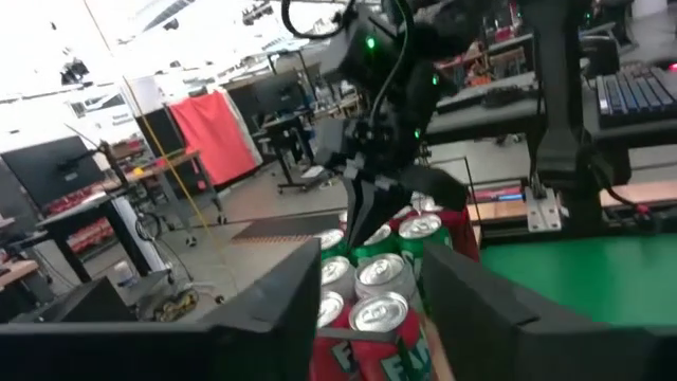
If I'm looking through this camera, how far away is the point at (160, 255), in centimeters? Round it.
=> 326 centimeters
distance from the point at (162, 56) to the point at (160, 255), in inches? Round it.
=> 129 inches
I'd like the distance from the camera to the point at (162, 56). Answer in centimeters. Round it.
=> 502 centimeters
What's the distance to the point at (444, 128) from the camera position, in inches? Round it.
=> 39 inches
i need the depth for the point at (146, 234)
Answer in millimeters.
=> 3086 millimeters
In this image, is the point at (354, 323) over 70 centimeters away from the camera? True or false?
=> False
